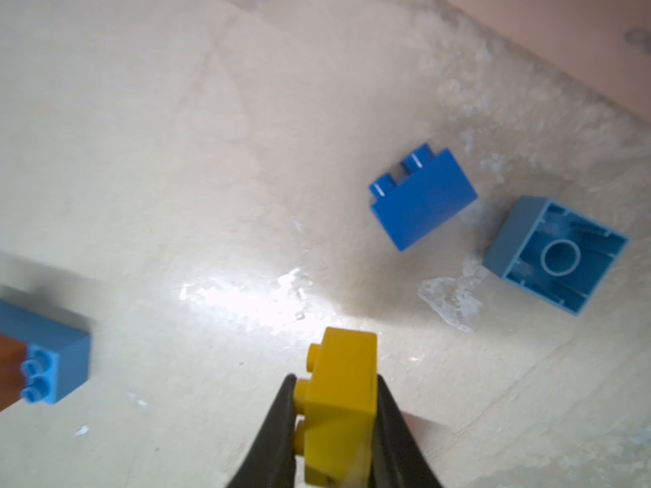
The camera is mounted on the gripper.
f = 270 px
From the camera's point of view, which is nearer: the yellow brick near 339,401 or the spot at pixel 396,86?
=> yellow brick near 339,401
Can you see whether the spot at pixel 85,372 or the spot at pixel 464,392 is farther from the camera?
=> spot at pixel 85,372
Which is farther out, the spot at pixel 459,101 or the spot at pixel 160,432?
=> spot at pixel 160,432
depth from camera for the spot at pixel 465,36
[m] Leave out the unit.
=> 0.110
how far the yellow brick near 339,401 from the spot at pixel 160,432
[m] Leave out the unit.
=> 0.160
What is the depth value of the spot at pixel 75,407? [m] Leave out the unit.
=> 0.179
